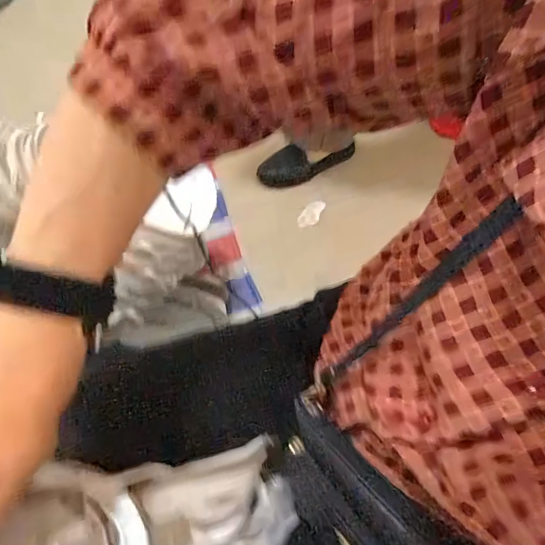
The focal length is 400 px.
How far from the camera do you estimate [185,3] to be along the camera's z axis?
0.19 meters

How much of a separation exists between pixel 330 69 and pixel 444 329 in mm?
165

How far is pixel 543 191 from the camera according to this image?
6.91 inches

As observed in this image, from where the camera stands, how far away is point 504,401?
23.0 cm

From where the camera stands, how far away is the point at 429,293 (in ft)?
0.85

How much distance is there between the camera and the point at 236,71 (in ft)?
0.64

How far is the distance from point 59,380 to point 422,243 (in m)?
0.22

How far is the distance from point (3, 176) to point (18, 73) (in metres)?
0.87

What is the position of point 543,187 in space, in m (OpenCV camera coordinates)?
(0.118, -0.037, 0.176)

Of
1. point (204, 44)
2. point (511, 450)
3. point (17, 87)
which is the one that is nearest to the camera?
point (204, 44)

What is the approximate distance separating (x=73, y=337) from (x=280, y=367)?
0.25 meters

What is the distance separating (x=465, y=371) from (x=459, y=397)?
0.02m

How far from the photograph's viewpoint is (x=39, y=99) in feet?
4.37

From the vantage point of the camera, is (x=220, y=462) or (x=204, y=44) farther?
(x=220, y=462)

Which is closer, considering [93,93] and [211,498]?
[93,93]

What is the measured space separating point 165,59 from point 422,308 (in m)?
0.21

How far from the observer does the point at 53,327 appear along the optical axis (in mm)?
199

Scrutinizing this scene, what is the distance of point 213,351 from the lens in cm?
41.9

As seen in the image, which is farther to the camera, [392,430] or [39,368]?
[392,430]

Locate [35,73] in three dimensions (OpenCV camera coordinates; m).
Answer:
(-0.729, -0.614, 1.247)

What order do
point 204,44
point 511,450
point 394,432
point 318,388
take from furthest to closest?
point 318,388
point 394,432
point 511,450
point 204,44

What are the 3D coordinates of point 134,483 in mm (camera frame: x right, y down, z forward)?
(-106, 161, 310)

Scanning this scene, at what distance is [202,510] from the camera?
31.7cm
